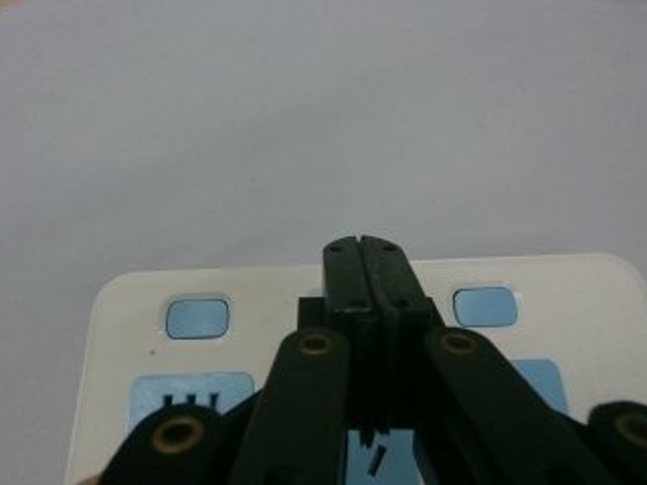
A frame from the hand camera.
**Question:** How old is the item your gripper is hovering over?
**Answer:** I can't tell its age from a photo.

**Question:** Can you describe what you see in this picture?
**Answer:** My black gripper jaws are closed together over a white panel with rounded corners and light blue button-like areas, which lies on a plain pale grey surface.

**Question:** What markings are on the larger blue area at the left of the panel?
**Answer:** Short dark bars

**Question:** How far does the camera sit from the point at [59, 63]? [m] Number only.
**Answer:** 0.205

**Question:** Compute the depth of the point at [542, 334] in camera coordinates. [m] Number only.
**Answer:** 0.126

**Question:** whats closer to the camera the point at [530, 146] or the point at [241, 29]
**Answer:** point at [530, 146]

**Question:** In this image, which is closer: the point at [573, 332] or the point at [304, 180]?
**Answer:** point at [573, 332]

